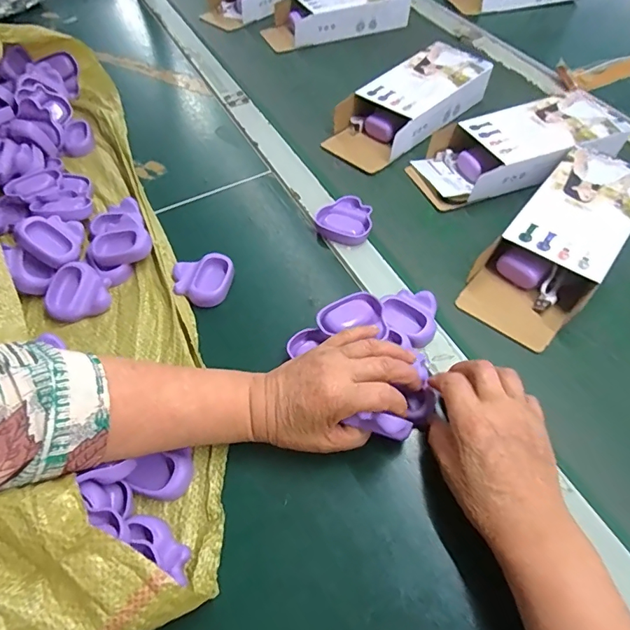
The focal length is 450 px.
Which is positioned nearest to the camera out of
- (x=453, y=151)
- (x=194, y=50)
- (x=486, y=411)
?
(x=486, y=411)

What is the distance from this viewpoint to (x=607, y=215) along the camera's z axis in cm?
45.2

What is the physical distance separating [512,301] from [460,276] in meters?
0.06

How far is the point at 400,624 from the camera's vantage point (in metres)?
0.31

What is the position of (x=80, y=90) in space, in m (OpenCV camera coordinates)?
(-0.355, -0.340, 0.685)

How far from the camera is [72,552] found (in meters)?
0.26

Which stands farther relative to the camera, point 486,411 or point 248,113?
point 248,113

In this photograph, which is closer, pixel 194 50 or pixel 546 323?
pixel 546 323

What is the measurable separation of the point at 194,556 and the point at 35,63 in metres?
0.69

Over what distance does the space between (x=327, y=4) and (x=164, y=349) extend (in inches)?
25.16

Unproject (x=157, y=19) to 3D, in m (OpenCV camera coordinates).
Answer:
(-0.286, -0.536, 0.819)

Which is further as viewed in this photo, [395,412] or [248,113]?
[248,113]

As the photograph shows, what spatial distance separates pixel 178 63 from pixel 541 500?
2.611 ft

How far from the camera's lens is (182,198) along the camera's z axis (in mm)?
559

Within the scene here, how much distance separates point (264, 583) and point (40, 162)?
0.54m

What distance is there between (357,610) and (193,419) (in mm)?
176

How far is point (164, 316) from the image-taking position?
1.498 ft

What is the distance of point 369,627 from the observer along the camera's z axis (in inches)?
12.14

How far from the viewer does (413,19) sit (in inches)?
31.05

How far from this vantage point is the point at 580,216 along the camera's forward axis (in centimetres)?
45.3

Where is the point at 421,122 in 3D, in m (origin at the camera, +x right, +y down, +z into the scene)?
(0.135, -0.245, 0.573)

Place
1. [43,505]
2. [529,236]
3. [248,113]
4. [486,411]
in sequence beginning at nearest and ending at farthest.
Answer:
[43,505]
[486,411]
[529,236]
[248,113]

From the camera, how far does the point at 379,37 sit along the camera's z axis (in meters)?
0.78
